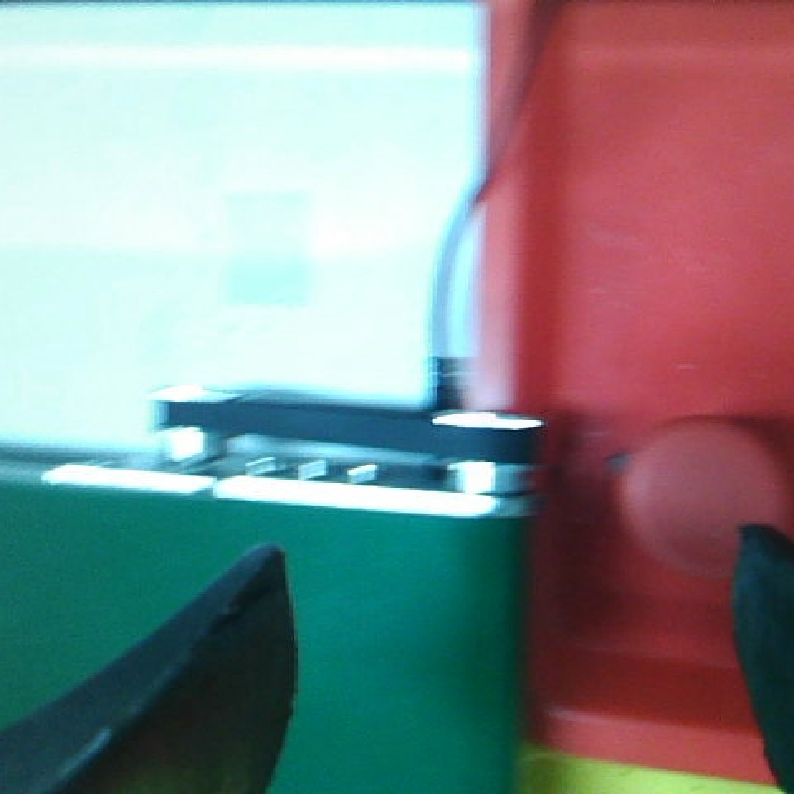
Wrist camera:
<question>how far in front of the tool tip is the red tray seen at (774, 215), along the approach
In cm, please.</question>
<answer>16.1 cm</answer>
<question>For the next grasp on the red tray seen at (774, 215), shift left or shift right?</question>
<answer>Right</answer>
